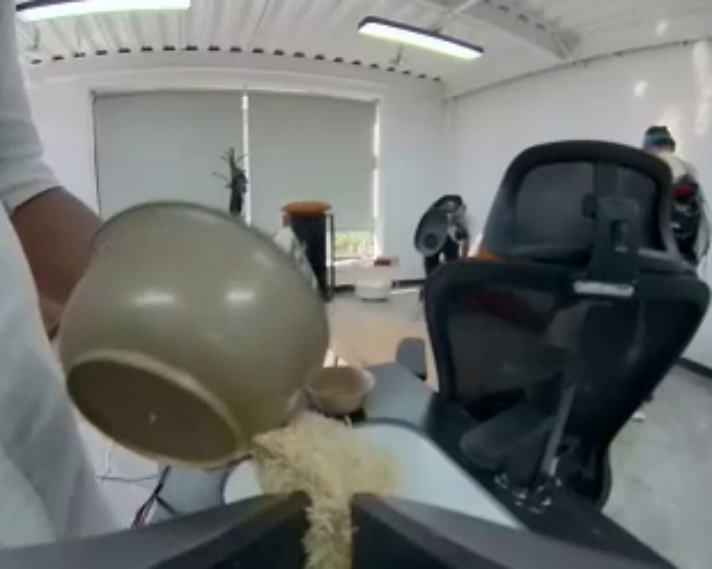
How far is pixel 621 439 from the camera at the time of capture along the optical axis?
1.541 m

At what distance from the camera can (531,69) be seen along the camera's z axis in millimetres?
3278

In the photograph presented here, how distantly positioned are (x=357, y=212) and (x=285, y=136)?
4.170 feet

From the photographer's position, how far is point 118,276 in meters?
0.089

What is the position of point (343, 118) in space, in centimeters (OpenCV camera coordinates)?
(-14.1, -206.4, 412.4)

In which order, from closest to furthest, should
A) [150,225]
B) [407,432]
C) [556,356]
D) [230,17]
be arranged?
[150,225] < [556,356] < [407,432] < [230,17]

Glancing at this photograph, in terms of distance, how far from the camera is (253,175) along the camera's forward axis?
3824 mm

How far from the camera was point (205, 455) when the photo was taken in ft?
0.361

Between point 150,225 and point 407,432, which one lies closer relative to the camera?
point 150,225

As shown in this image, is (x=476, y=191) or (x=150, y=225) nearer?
(x=150, y=225)

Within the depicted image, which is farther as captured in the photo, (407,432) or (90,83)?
(90,83)

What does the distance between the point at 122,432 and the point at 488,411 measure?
66.0 centimetres

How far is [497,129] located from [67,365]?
4.651 metres

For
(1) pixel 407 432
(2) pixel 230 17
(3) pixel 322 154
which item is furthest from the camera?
(3) pixel 322 154

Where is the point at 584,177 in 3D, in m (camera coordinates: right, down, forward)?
(0.341, -0.165, 0.467)

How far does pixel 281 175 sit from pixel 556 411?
404.1cm

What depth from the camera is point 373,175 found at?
4.414 metres

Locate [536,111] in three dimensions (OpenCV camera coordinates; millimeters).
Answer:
(1971, -1924, 3441)

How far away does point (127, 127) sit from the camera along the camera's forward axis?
3.168 metres

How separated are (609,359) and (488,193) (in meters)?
4.022

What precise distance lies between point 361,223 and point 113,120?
10.300 ft

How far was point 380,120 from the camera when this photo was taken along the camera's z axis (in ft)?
13.872

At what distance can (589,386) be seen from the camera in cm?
57.0
